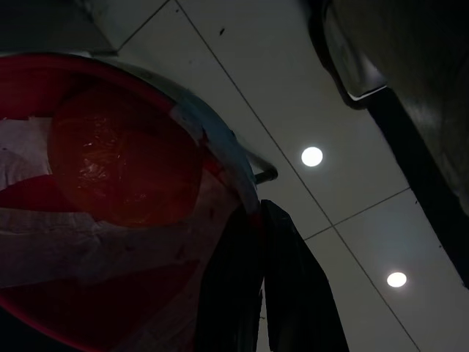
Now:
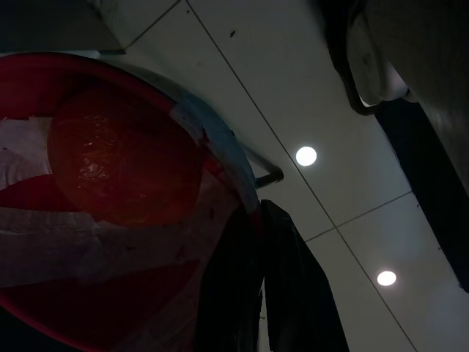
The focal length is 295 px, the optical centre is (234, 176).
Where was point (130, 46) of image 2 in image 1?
[122, 47]
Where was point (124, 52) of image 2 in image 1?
[116, 53]
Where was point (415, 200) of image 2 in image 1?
[414, 196]
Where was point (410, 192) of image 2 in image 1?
[407, 188]
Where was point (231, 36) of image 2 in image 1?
[220, 34]
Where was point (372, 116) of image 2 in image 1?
[365, 110]
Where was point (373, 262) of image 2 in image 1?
[375, 264]
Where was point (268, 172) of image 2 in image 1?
[262, 170]
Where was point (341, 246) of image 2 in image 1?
[339, 245]
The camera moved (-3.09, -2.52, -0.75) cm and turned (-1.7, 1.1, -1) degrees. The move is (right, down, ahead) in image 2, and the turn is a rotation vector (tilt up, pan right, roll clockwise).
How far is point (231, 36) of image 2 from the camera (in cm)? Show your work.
Match in image 1: (220, 34)
Lens distortion: small
Without the rotation = (220, 34) rotated by (1.7, -1.1, 1) degrees = (217, 23)
Disparity in x = 217 - 231 = -14 px
Pixels from centre = 217 - 234 = -17 px
Depth = (focal length * move right - pixels from centre * move ahead) / disparity = (295 * (-3.09) - (-17) * (-0.75)) / (-14) = (-911.55 - 12.75) / (-14) = -924.3 / (-14) = 66.0 cm
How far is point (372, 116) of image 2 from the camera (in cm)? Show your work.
Match in image 1: (365, 110)
Lens distortion: small
Without the rotation = (365, 110) rotated by (1.7, -1.1, 1) degrees = (360, 104)
Disparity in x = 360 - 372 = -12 px
Pixels from centre = 360 - 234 = 126 px
Depth = (focal length * move right - pixels from centre * move ahead) / disparity = (295 * (-3.09) - 126 * (-0.75)) / (-12) = (-911.55 - (-94.5)) / (-12) = -817.05 / (-12) = 68.1 cm
